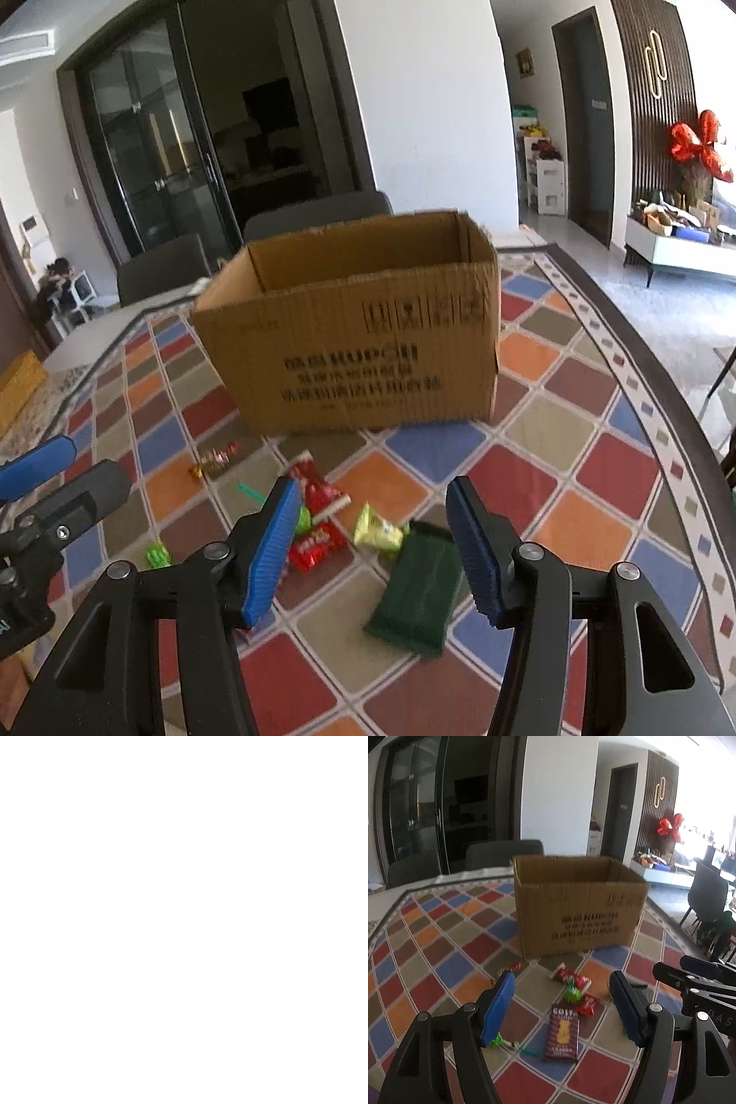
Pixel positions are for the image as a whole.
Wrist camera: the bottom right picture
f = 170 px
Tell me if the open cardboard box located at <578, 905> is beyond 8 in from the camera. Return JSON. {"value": true}
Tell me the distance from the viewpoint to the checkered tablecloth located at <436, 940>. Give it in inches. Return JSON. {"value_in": 13.7}
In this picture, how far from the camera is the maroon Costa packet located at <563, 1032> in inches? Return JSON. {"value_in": 8.0}
